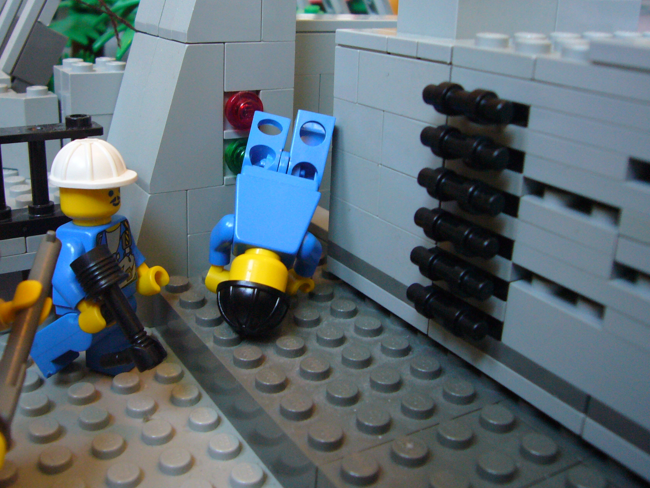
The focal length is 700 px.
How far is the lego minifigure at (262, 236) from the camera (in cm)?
13.4
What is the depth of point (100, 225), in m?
0.111
